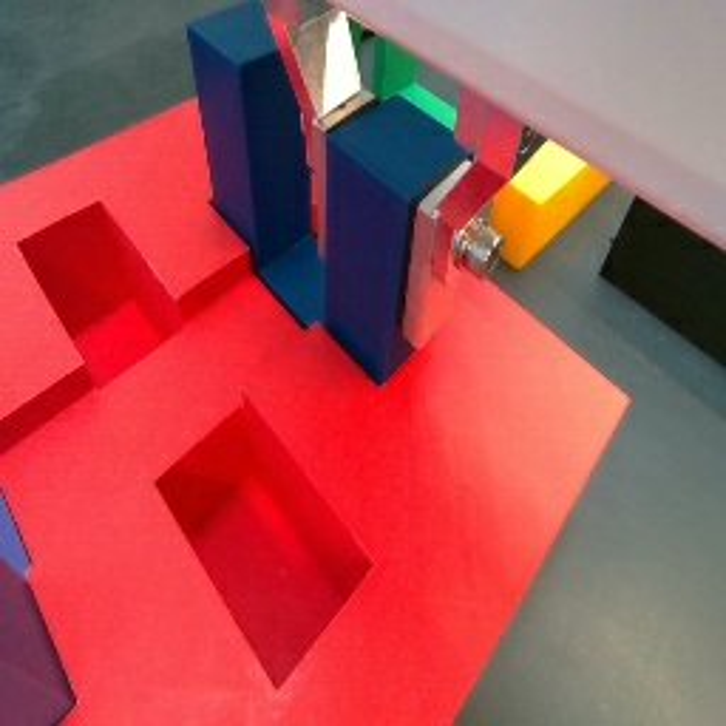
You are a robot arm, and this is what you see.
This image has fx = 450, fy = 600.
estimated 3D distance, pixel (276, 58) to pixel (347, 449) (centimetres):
10.0
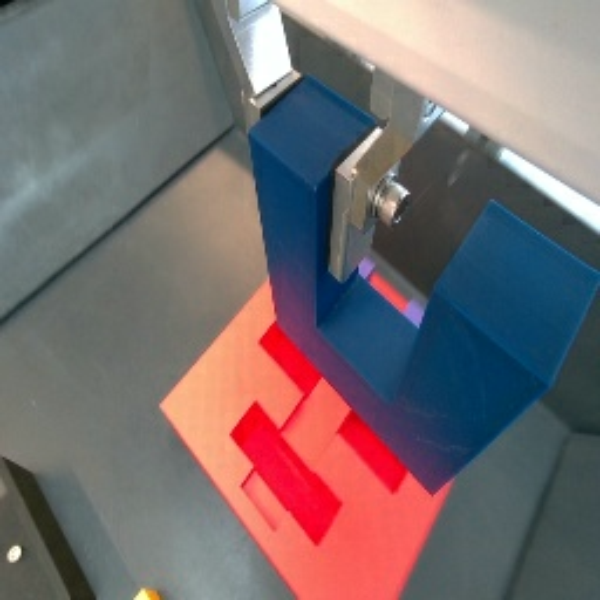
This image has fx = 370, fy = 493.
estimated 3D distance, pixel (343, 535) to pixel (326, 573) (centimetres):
2.5
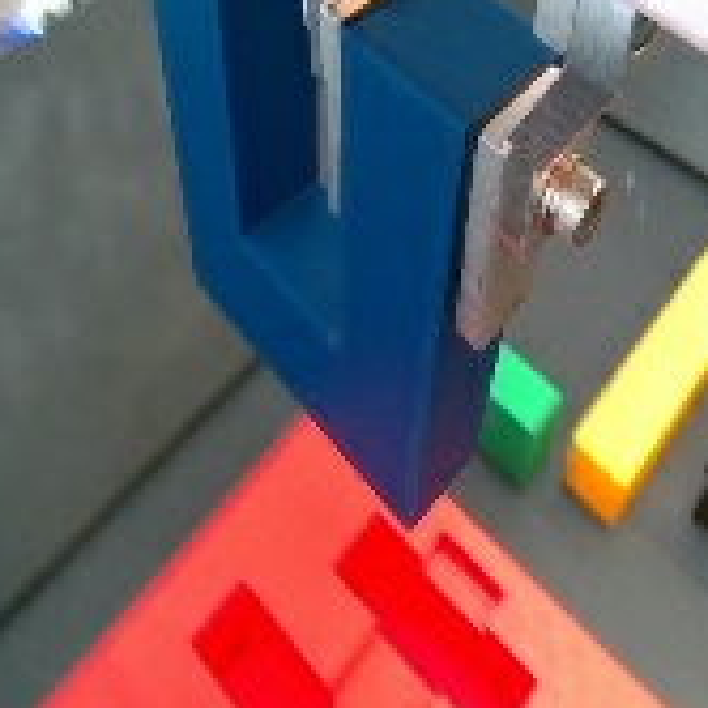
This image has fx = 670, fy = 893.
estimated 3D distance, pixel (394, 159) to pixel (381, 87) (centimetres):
1.1
